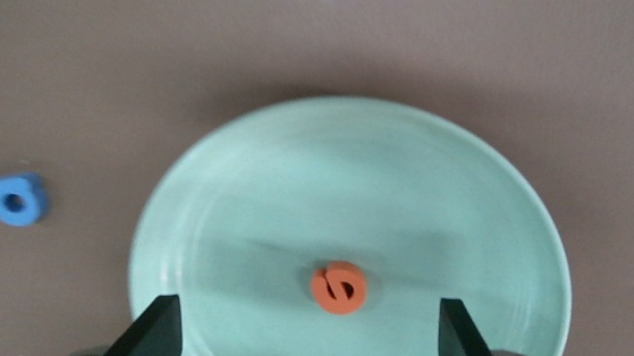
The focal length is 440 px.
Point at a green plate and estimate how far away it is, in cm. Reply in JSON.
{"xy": [431, 170], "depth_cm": 19.7}
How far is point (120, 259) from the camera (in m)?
0.229
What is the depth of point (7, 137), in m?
0.216
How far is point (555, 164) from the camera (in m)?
0.199
